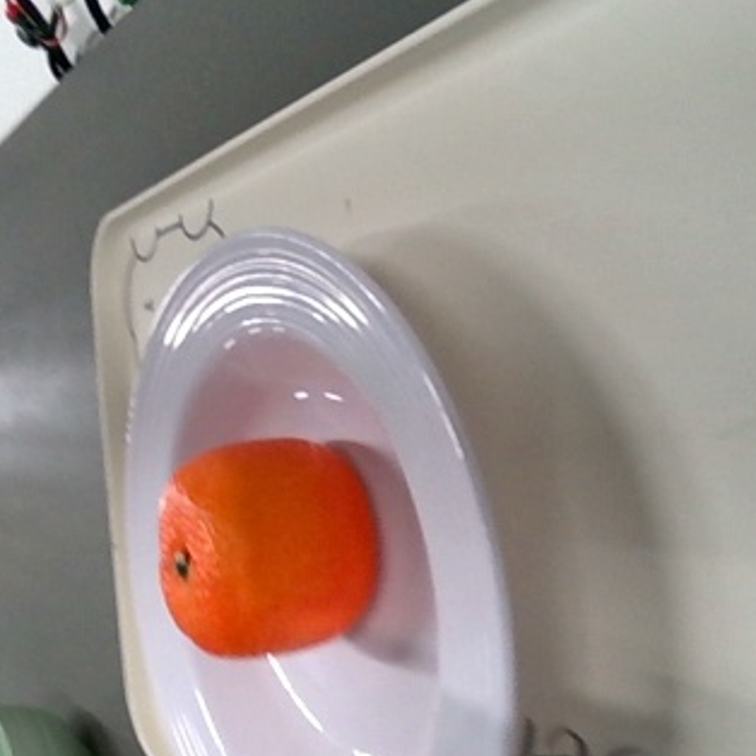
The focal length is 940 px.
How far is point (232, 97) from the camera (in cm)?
35.5
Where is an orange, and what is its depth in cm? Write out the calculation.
Location: (268, 528)
Opposite edges: (160, 561), (376, 530)
Size in pixels = √((376 − 160)² + (561 − 530)²) = 218 px
True size ≈ 6.8 cm
Depth = focal length × true size / size in pixels = 940 × 6.8 / 218 = 29.3 cm
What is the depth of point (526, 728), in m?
0.247
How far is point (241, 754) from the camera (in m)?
0.361
